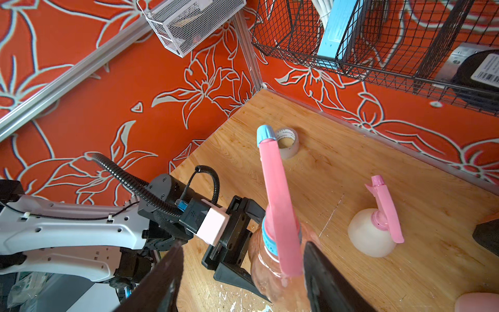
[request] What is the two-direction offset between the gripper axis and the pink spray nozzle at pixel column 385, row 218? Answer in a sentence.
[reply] Move the gripper 8.6 inches right and 4.7 inches down.
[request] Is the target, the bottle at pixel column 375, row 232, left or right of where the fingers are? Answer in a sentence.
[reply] It's right for the bottle at pixel column 375, row 232.
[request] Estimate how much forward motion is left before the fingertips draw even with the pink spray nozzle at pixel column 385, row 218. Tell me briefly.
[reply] Roughly 5.5 inches ahead of the tips.
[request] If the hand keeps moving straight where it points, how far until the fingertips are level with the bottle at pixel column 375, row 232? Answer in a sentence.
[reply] That'd be 6.1 inches.
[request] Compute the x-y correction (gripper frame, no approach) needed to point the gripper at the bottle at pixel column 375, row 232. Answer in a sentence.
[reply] To center the bottle at pixel column 375, row 232 on the tool axis, the gripper moves 9.0 inches right and 6.6 inches down.
